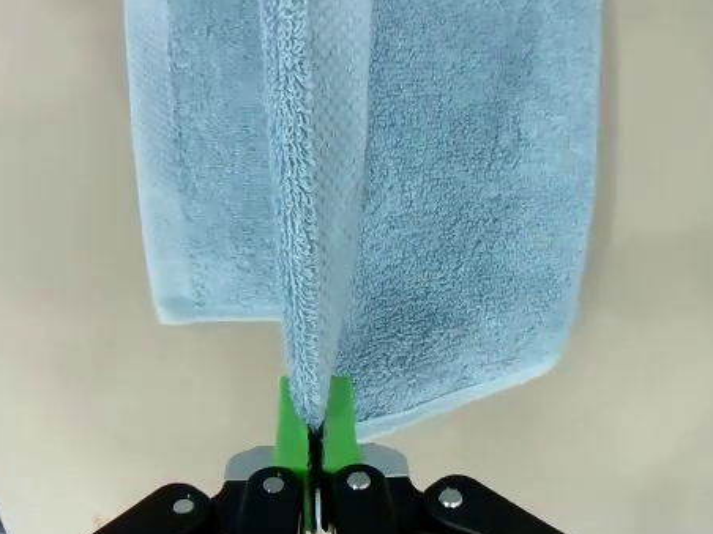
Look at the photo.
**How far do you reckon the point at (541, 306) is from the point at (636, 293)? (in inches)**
1.8 in.

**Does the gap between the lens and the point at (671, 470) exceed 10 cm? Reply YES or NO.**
YES.

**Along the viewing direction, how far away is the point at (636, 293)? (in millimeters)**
223 mm.

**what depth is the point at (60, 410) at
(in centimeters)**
28.1 cm.

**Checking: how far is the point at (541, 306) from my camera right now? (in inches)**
8.5 in.

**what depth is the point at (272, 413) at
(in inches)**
10.3 in.

